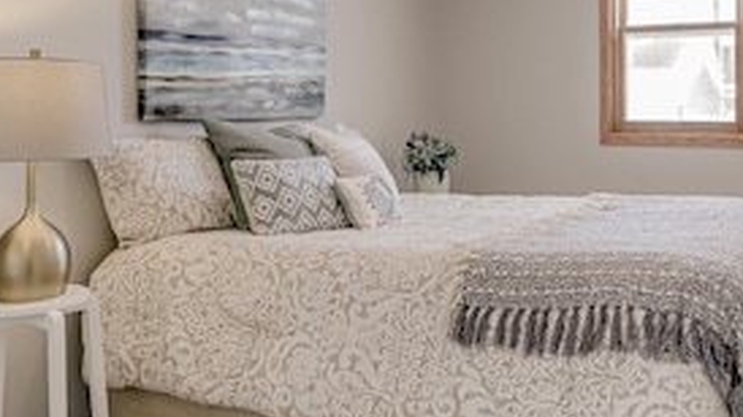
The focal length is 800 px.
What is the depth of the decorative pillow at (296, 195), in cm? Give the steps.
Edge pixels: (230, 162), (348, 226)
Physical span ≈ 45.8 cm
Apparent span = √((348 − 230)² + (226 − 162)²) = 134 px
Distance from the camera = focal length × physical span ÷ apparent span = 800 × 45.8 ÷ 134 = 273.4 cm
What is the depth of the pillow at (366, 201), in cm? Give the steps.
Edge pixels: (336, 194), (398, 194)
Physical span ≈ 22.9 cm
Apparent span = 398 − 336 = 62 px
Distance from the camera = focal length × physical span ÷ apparent span = 800 × 22.9 ÷ 62 = 295.5 cm
